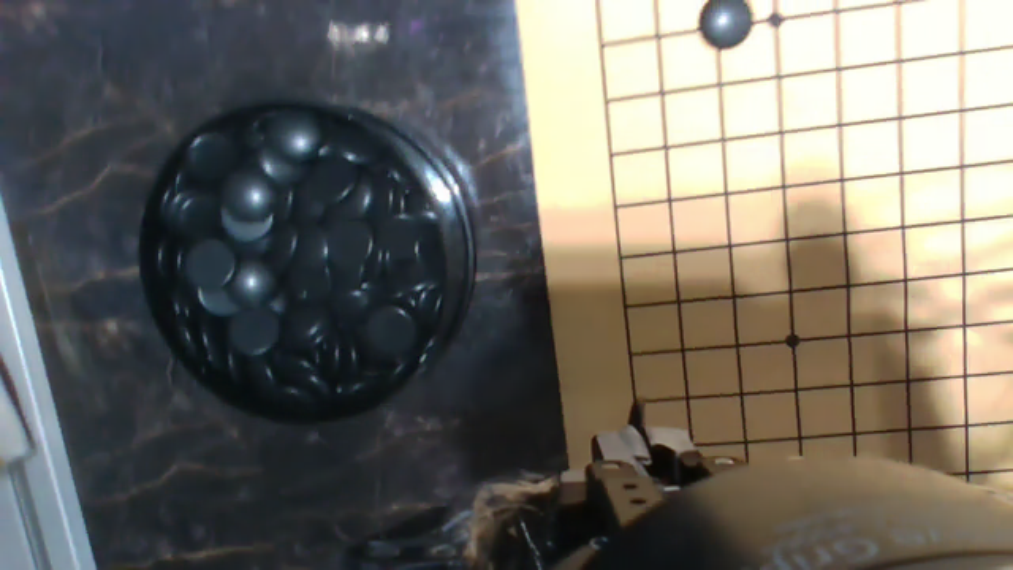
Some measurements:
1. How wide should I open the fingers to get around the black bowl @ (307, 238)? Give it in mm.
135
